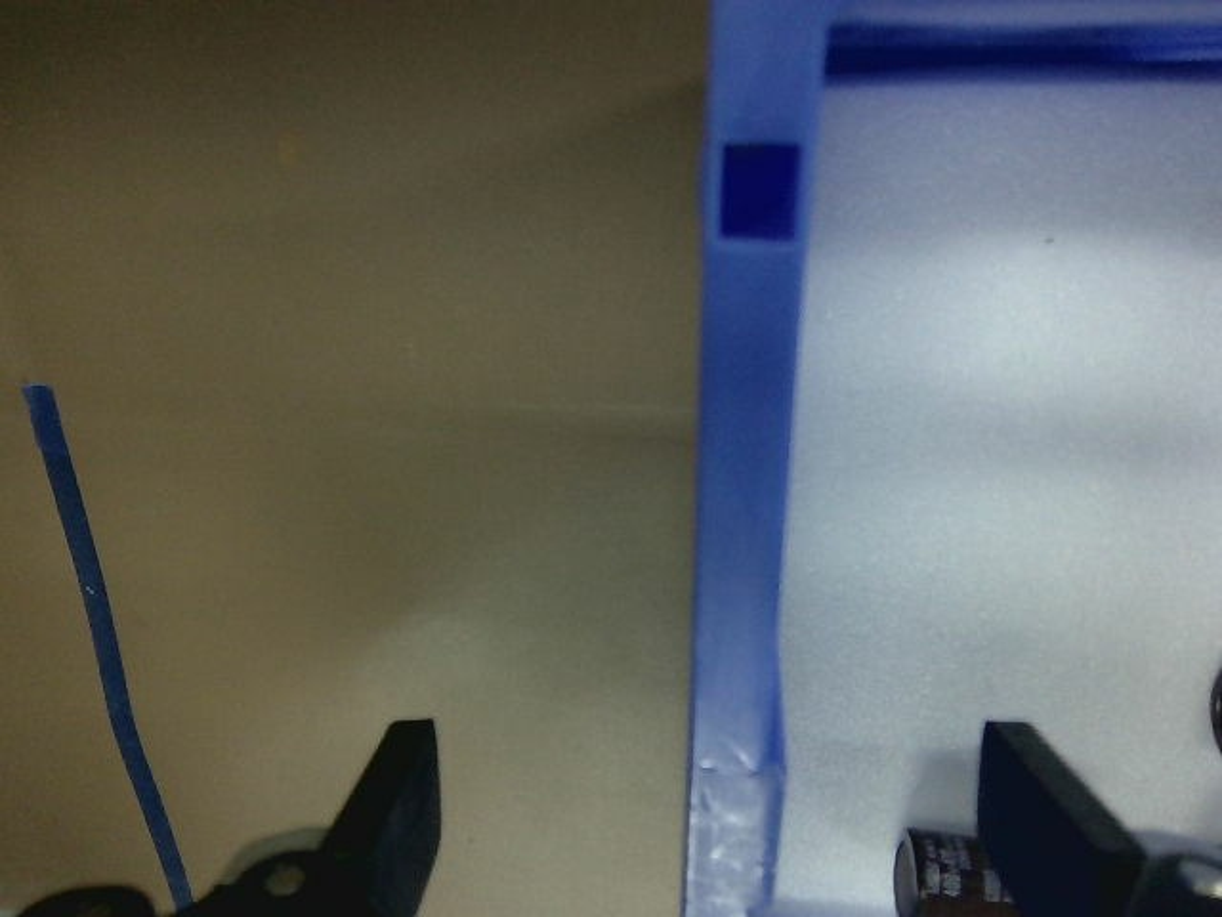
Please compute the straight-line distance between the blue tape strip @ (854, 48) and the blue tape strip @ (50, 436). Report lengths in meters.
0.260 meters
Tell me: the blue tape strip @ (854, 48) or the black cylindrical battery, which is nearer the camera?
the blue tape strip
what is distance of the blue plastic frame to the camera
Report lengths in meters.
0.091 meters
